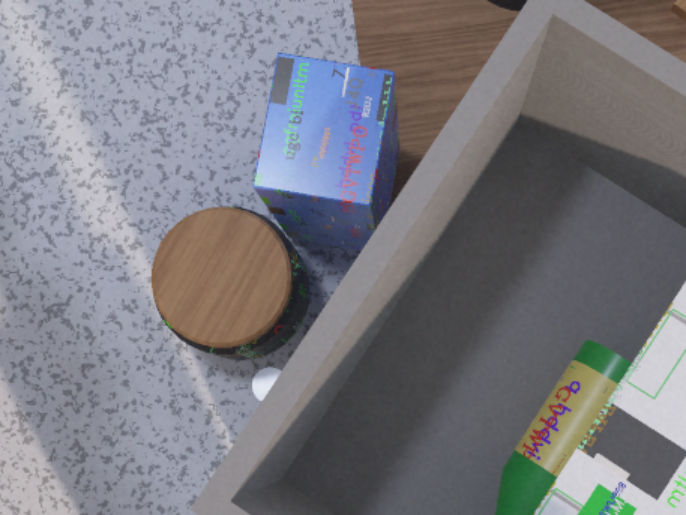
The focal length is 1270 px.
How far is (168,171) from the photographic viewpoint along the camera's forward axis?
82.7 centimetres

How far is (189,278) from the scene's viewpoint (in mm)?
722

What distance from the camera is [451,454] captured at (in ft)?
2.591

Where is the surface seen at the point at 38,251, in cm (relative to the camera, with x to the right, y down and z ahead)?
(-19.8, -0.4, 82.6)

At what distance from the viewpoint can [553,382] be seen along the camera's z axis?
0.792 m

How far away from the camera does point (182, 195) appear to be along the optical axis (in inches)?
32.47

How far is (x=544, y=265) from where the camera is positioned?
2.630ft

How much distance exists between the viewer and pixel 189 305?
2.362ft

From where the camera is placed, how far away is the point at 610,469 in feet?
2.159

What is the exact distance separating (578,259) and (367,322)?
18.6 cm

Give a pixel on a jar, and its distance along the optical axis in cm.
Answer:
[230,283], 72.0 cm

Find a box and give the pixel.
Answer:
(329, 150)

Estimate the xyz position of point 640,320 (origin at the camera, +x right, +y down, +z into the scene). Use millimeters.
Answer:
(187, 40, 793)

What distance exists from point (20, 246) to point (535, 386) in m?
0.344
